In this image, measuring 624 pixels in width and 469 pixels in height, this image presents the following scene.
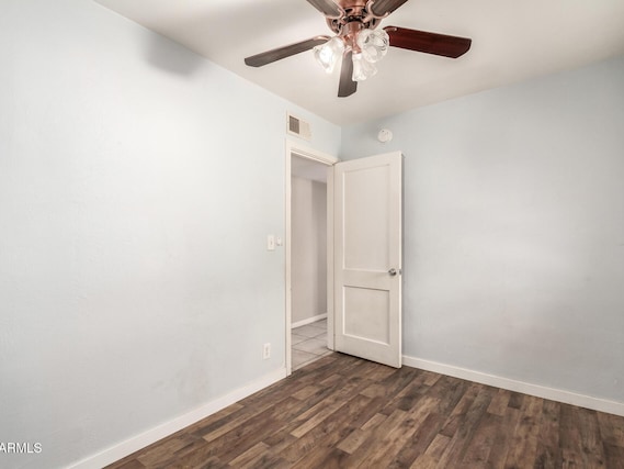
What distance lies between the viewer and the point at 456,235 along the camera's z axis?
2777 mm

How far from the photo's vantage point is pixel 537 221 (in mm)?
2398

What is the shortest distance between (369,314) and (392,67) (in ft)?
7.18

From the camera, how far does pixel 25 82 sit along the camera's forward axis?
146cm

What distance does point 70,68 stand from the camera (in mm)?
1599

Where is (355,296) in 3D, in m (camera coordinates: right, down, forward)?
(0.46, 0.64, 3.25)

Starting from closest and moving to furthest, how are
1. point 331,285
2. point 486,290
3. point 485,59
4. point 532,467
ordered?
1. point 532,467
2. point 485,59
3. point 486,290
4. point 331,285

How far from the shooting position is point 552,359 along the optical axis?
2337 millimetres

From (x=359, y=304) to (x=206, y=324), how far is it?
1603 mm

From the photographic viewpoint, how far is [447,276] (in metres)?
2.82

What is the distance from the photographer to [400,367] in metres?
2.97

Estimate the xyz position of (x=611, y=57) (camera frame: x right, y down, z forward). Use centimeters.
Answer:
(206, -122, 215)

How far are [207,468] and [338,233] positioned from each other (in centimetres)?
227

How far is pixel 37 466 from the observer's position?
1460mm

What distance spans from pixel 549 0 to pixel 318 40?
4.08 ft

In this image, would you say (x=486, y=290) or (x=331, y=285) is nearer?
(x=486, y=290)

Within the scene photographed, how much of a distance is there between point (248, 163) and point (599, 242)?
2599mm

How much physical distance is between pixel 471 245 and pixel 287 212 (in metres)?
1.62

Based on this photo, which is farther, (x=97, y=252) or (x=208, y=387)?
(x=208, y=387)

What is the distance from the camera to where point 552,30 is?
185 cm

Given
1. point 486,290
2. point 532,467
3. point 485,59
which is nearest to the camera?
point 532,467

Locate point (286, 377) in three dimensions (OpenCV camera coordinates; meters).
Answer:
(-0.22, 1.25, 2.76)

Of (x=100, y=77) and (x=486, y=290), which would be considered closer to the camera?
(x=100, y=77)
